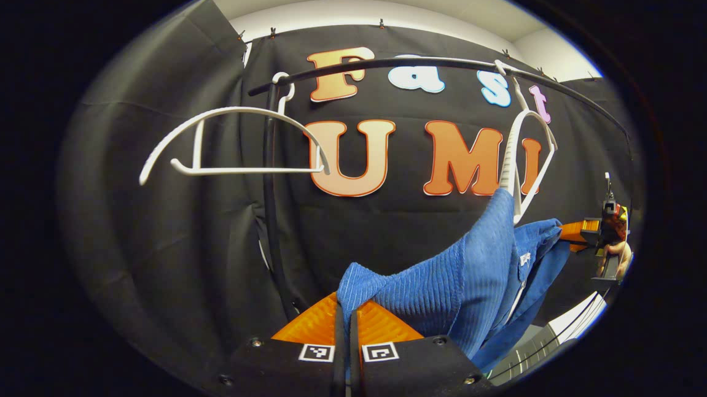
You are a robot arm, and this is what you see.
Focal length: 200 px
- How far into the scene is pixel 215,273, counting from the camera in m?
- Roughly 0.479 meters.
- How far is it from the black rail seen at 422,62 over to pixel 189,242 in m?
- Roughly 0.683 meters.
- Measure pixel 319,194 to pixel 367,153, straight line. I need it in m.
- Roughly 0.242 meters.
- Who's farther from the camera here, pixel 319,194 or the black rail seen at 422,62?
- Pixel 319,194.
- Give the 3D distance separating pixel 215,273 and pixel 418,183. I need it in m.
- Roughly 0.783 meters.
